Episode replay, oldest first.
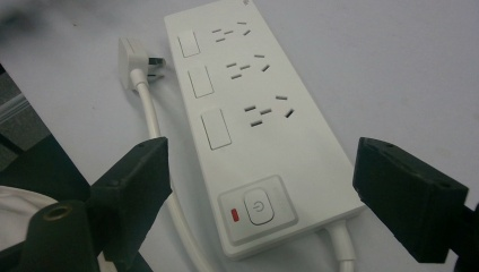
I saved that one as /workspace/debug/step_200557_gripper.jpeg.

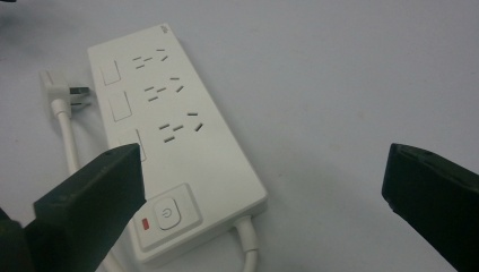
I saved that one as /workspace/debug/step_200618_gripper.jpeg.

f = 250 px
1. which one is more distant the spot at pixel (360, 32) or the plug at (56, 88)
the spot at pixel (360, 32)
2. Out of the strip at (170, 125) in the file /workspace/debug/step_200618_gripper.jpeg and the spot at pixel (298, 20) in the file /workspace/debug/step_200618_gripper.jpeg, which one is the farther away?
the spot at pixel (298, 20) in the file /workspace/debug/step_200618_gripper.jpeg
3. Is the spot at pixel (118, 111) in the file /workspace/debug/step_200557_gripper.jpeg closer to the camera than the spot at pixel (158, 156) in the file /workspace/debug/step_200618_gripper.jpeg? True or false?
false
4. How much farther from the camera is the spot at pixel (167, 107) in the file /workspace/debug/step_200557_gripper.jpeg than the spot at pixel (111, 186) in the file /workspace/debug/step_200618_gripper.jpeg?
0.137m
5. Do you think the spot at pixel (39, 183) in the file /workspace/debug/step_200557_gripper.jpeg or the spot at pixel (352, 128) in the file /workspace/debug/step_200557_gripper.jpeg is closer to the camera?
the spot at pixel (352, 128) in the file /workspace/debug/step_200557_gripper.jpeg
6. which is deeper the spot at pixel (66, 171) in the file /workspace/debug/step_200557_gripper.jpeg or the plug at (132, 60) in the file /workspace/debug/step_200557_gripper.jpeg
the spot at pixel (66, 171) in the file /workspace/debug/step_200557_gripper.jpeg
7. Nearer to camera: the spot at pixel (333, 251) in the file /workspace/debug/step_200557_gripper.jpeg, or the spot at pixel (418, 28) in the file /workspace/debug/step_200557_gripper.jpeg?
the spot at pixel (333, 251) in the file /workspace/debug/step_200557_gripper.jpeg
